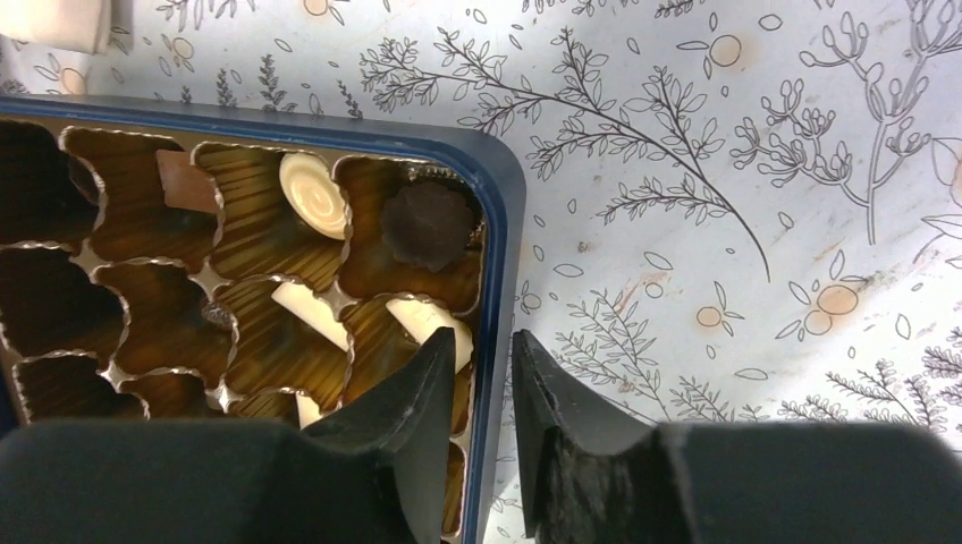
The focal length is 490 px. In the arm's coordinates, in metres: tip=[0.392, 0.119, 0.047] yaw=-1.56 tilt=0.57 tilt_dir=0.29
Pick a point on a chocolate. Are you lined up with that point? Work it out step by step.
Chocolate: pixel (425, 215)
Spot straight below the gripper: (483, 338)
Gap right in the picture ≈ -0.024 m
Gap up in the picture ≈ 0.032 m
Picture right, in the arm's axes = (cos(yaw), sin(yaw)) = (cos(-1.56), sin(-1.56)) = (0.011, -1.000)
Picture up, in the arm's axes = (-sin(yaw), cos(yaw)) = (1.000, 0.011)
Move = gap right * picture right + gap up * picture up = -0.024 * (0.011, -1.000) + 0.032 * (1.000, 0.011) = (0.032, 0.024) m
Target = tip + move = (0.392, 0.119) + (0.032, 0.024) = (0.424, 0.143) m
Length of the move = sqrt(0.032^2 + 0.024^2) = 0.040 m
Lined up (within 0.02 m)? 0.040 >= 0.02, so no
